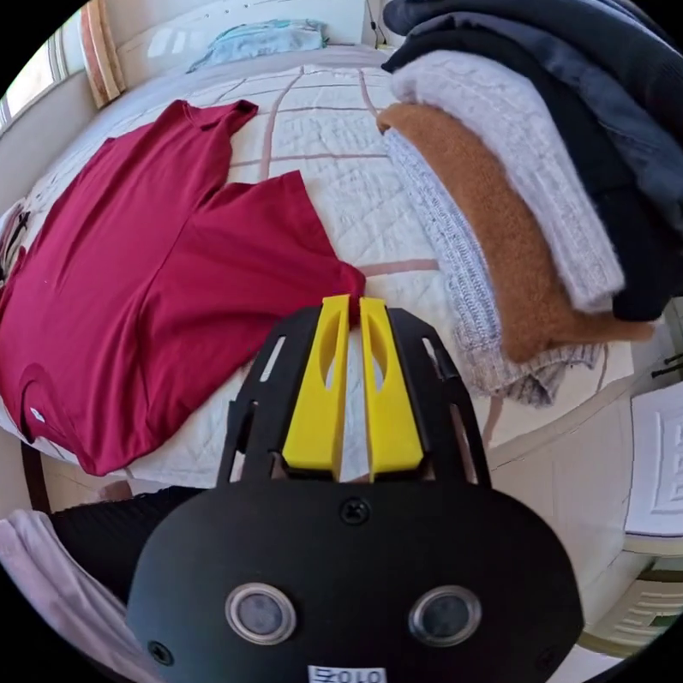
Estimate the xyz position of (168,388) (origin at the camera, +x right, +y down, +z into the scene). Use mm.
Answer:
(-145, 40, 172)

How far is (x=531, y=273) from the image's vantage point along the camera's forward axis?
0.10 m

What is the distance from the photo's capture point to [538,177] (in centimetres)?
7.7

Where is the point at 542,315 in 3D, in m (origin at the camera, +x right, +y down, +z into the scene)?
(0.108, -0.013, 0.101)

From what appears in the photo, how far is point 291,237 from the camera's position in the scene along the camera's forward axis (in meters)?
0.21

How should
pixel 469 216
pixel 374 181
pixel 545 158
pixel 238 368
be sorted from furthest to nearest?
pixel 374 181 > pixel 238 368 > pixel 469 216 > pixel 545 158

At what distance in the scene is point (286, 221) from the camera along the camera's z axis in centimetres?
21.4

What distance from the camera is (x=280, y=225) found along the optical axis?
210mm

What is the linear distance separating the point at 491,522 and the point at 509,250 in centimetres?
13.8

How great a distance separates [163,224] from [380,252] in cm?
25.0

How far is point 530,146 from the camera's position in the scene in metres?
0.07

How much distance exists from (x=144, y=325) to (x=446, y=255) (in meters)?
0.28

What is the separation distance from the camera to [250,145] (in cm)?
28.8

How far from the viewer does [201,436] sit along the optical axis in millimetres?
178

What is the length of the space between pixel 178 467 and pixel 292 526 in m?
0.21

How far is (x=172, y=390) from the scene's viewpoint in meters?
0.17

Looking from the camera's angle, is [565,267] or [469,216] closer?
[565,267]

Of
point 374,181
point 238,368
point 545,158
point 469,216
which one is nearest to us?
point 545,158

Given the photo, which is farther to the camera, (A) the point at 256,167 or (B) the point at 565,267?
(A) the point at 256,167

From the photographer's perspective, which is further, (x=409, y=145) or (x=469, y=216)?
(x=409, y=145)

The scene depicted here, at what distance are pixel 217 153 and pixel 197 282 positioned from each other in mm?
226

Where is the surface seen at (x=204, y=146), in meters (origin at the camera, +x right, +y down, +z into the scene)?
(-0.214, -0.286, 0.257)

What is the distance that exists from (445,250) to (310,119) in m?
0.38
